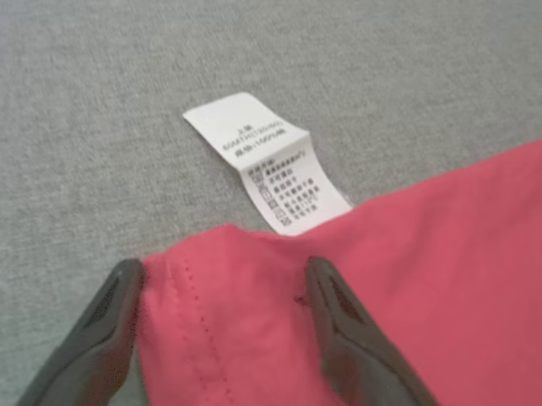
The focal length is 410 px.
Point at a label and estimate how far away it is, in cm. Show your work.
Position in the image: (261, 144)
Edges: (242, 181), (305, 131)
Apparent size = sqrt((305 - 242)^2 + (181 - 131)^2) = 80 px
True size ≈ 2.8 cm
Distance = focal length * true size / apparent size = 410 * 2.8 / 80 = 14.3 cm
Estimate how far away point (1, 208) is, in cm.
12.0
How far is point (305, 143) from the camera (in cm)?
13.8
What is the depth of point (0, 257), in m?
0.11
